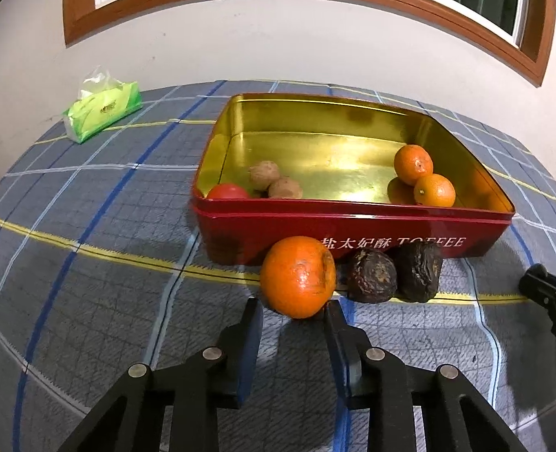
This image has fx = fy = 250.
Operator: So how far away from us is the spot at (250,109) in this picture (m)? No need to be exact.
Robot: 0.25
Operator: What is the depth value of the spot at (422,193) (m)? No need to be exact.
Robot: 0.18
Operator: Let me know the depth of the large orange tangerine at (298,277). Give it in m. No need to be exact.
Robot: 0.11
Operator: How far is it from the spot at (298,57) over to the large orange tangerine at (298,277) (m)? No need to be exact.
Robot: 0.60
Operator: Judging from the image, how far is the spot at (142,50) from the spot at (393,337) (m)? No need to be exact.
Robot: 0.79
Operator: Please verify whether the lens is less than 0.8 meters from the spot at (142,50). Answer yes or no.
Robot: yes
Operator: i need the depth for the spot at (314,377)
Give it in m. No need to be exact.
Robot: 0.11
Operator: From where this photo was taken, how far away is the spot at (393,337) (m)? No need to be exact.
Robot: 0.12
